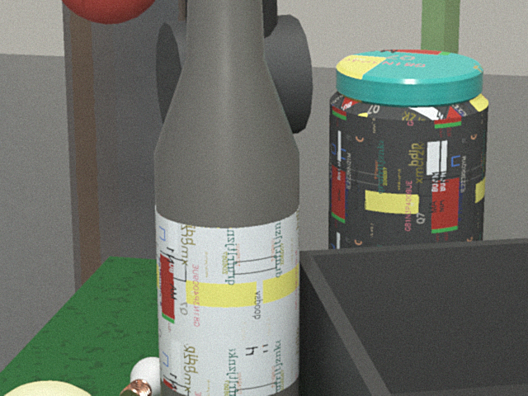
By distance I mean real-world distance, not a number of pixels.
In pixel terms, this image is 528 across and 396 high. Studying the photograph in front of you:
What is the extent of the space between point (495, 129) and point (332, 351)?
12.858 feet

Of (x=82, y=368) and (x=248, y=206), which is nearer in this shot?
(x=248, y=206)

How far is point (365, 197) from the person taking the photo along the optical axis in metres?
0.780

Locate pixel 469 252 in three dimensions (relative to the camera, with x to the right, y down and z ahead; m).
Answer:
(0.096, 0.025, 0.700)

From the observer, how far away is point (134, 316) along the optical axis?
0.819 meters

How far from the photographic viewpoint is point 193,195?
1.965ft

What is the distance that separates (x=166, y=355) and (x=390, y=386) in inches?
5.20

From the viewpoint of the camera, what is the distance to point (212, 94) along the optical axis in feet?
1.952

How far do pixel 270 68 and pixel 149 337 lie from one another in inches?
7.18

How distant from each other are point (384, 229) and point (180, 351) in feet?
0.622

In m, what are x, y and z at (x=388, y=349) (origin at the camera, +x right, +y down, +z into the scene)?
(0.059, 0.071, 0.708)

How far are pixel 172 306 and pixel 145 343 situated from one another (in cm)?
16.6

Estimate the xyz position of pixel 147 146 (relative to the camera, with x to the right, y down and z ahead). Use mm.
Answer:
(-190, -84, 2460)

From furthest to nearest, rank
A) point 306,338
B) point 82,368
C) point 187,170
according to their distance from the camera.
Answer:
point 82,368 → point 306,338 → point 187,170

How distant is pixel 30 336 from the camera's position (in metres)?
2.969

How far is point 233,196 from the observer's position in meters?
0.596

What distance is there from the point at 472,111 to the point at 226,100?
216 mm

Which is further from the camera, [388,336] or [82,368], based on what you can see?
[82,368]

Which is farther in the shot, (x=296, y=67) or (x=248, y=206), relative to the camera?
(x=296, y=67)

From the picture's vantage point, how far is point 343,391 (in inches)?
23.45

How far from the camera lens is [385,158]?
0.768 m

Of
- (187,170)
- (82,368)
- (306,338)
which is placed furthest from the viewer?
(82,368)

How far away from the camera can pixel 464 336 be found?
71.3 centimetres
